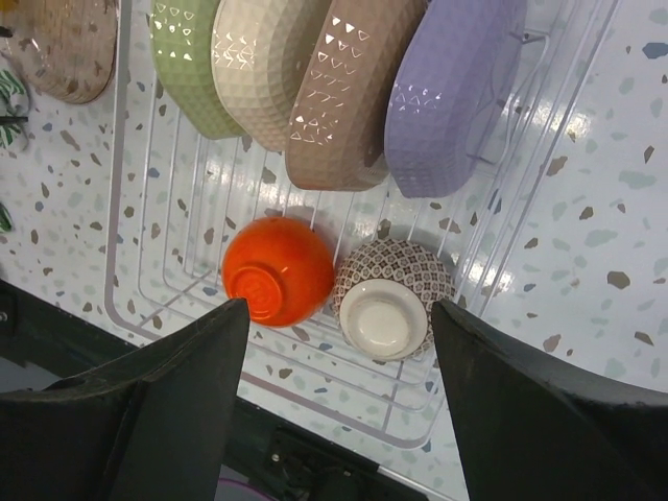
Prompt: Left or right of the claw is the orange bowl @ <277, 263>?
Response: left

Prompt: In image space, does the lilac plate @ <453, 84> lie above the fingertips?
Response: yes

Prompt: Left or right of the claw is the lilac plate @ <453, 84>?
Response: right

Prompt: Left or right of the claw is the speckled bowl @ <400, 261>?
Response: right

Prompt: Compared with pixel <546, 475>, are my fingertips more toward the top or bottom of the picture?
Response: top

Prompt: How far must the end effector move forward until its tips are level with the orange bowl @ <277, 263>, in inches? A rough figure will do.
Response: 6 inches

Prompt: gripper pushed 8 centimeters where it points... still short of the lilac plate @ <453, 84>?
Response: yes

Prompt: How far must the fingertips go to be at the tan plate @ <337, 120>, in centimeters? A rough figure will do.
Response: 11 centimeters

